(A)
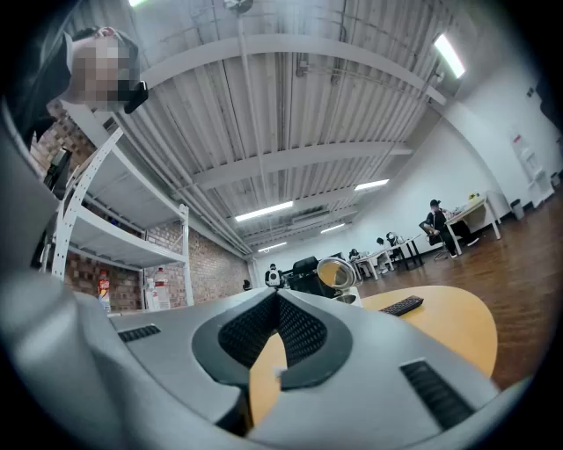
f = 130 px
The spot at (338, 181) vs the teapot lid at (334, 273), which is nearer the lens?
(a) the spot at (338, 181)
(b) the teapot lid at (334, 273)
b
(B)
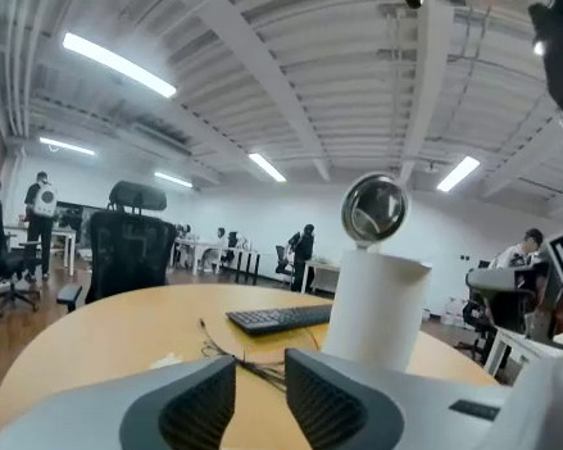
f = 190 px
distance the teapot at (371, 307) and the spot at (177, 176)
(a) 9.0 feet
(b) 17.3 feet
b
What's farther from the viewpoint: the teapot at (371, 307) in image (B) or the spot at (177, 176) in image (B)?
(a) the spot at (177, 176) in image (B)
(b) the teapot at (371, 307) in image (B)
a
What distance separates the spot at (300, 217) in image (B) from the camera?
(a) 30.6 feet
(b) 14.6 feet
b
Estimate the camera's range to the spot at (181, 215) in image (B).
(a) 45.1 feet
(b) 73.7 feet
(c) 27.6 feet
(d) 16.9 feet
d
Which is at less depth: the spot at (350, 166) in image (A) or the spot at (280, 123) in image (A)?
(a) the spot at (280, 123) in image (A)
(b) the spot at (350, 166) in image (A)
a
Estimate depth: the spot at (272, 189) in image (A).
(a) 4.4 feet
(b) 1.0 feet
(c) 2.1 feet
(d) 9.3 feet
d
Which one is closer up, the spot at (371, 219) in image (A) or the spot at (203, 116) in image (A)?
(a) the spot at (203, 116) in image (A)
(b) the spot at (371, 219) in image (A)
a
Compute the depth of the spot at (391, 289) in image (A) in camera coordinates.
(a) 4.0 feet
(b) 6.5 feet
b
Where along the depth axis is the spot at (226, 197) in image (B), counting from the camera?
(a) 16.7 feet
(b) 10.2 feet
a
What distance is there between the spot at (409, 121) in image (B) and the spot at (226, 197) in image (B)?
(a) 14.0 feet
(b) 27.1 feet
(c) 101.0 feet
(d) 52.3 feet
a
